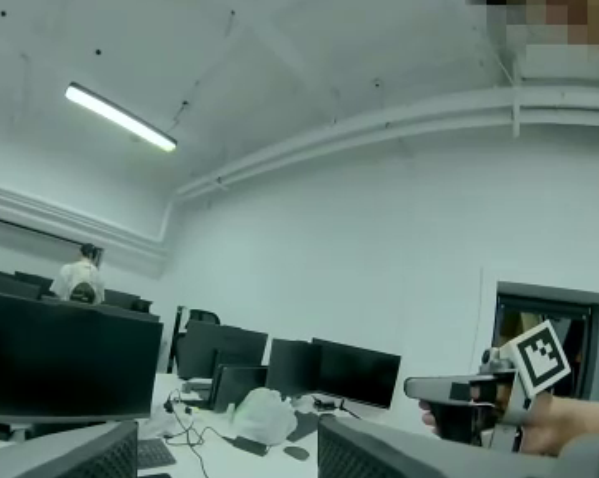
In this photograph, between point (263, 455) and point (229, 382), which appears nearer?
point (263, 455)

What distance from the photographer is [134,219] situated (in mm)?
2981

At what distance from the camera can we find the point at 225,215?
3059 millimetres

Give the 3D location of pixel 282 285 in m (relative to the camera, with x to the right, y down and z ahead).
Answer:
(-0.149, 0.415, 2.242)

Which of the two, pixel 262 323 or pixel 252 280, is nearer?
pixel 262 323

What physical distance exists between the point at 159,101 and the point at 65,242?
7.085 feet

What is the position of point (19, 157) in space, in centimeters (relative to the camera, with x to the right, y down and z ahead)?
(-305.3, -121.6, 176.6)

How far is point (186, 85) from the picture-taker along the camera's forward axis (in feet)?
7.319

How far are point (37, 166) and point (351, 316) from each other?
12.228ft

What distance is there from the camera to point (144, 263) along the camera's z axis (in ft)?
10.565

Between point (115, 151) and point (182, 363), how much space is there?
318.7 cm

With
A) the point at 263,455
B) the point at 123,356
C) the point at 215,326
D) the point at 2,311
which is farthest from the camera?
the point at 215,326

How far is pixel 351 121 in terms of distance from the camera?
6.506ft

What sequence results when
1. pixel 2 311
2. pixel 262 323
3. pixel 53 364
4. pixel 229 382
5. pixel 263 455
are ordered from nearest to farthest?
pixel 2 311 → pixel 53 364 → pixel 263 455 → pixel 229 382 → pixel 262 323

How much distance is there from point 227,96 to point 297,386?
2618mm

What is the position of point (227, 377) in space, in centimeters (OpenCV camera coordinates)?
(-31.0, 63.6, 98.5)

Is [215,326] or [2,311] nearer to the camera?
[2,311]

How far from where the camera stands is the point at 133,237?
280.2 cm

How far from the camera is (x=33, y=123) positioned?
1.915 m

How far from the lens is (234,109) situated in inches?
99.59

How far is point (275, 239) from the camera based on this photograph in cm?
250.1

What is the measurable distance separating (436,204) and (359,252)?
665mm

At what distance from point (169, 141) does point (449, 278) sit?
255.0 centimetres
